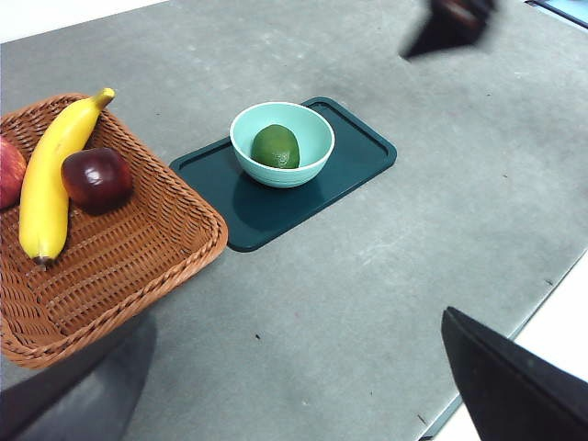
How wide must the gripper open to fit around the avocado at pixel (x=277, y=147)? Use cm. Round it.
5 cm.

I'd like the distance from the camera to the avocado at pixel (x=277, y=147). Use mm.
483 mm.

